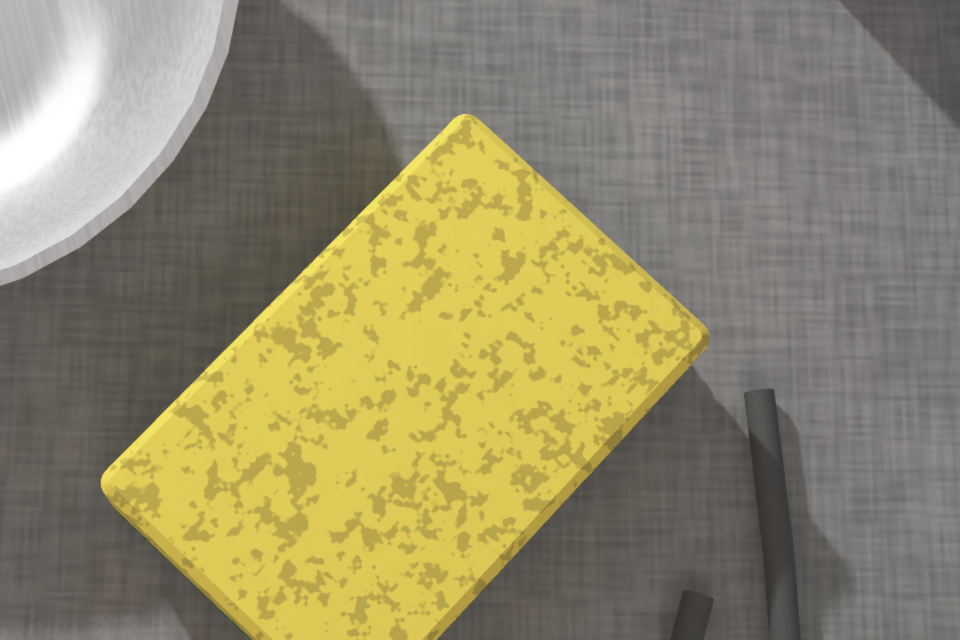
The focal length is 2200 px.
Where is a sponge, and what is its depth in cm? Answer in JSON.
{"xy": [407, 405], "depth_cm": 43.7}
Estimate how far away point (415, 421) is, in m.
0.437
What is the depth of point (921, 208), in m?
0.486
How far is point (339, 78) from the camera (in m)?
0.482
